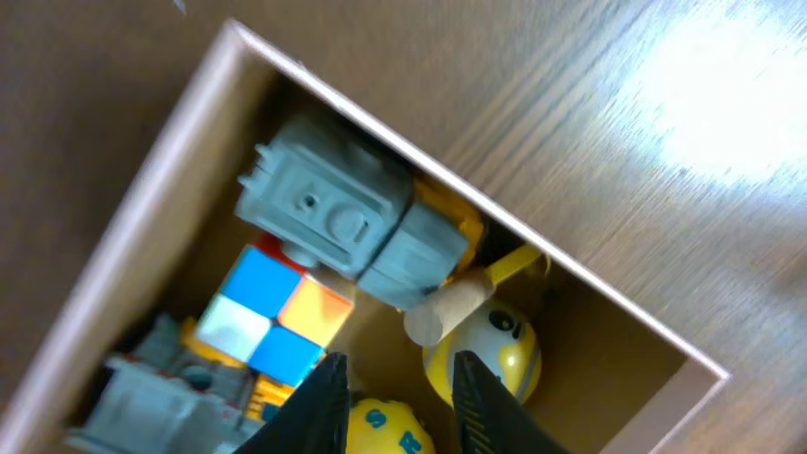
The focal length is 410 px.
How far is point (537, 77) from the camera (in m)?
0.20
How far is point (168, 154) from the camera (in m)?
0.11
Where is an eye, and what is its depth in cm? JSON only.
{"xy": [499, 319], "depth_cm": 19.3}
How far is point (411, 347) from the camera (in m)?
0.24
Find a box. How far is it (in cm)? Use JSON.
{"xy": [628, 382], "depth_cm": 15.6}
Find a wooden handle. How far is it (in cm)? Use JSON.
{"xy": [455, 300], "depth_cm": 14.9}
